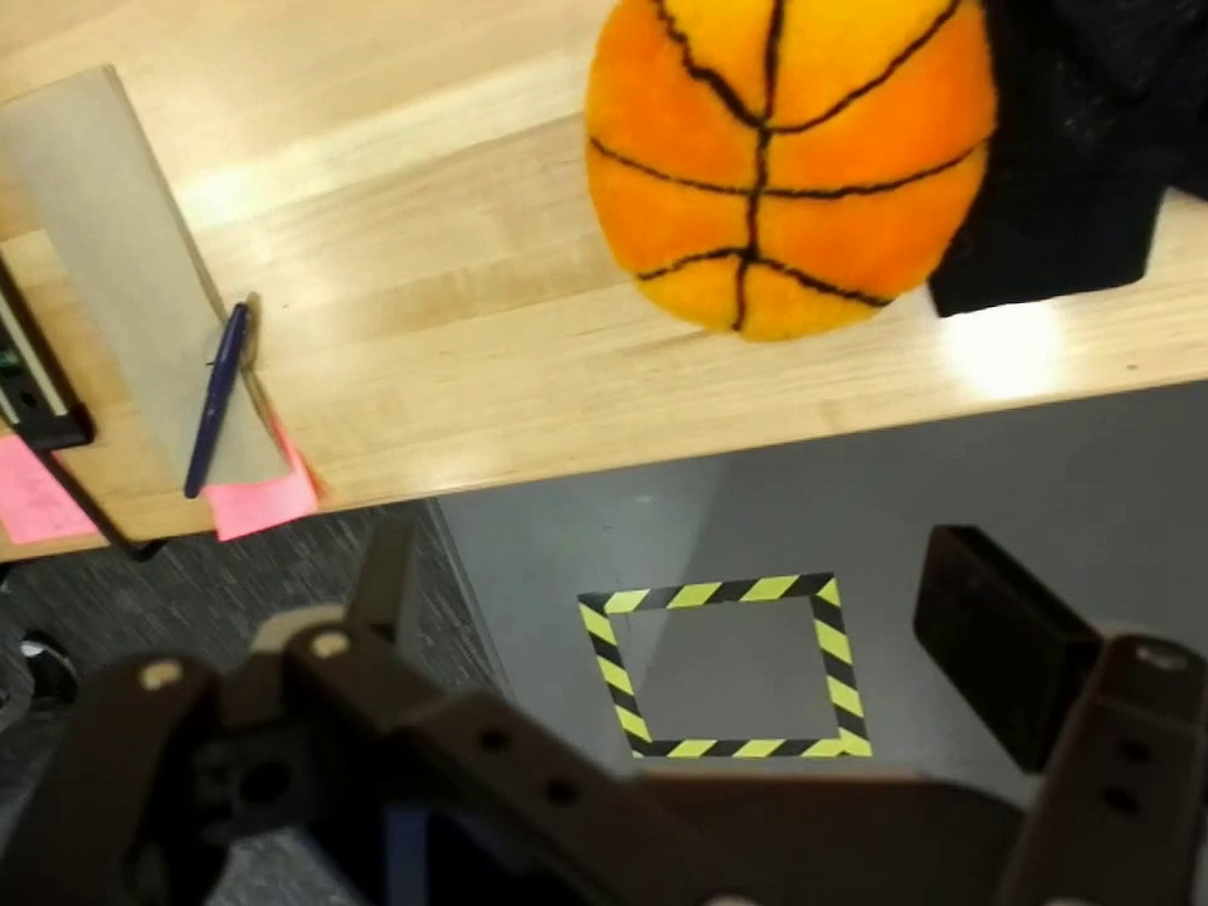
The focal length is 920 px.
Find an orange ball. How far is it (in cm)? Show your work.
Position in the image: (789, 115)
Edges: (588, 169), (984, 169)
Apparent size = 984 - 588 = 396 px
True size ≈ 12.5 cm
Depth = focal length × true size / apparent size = 920 × 12.5 / 396 = 29.0 cm
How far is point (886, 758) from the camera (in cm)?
177.6
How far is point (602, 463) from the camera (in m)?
0.467
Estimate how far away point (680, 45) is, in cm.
27.3
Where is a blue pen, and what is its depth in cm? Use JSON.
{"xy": [225, 369], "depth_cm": 48.6}
